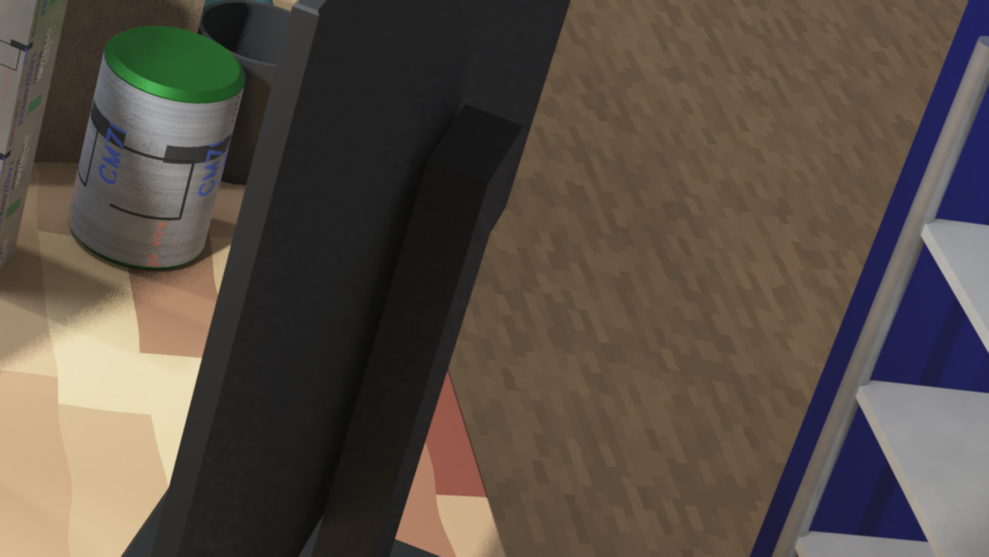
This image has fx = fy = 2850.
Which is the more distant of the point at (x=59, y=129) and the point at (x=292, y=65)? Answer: point at (x=59, y=129)
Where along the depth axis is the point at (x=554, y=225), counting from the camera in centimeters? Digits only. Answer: 361
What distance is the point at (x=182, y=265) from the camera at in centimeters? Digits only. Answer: 151
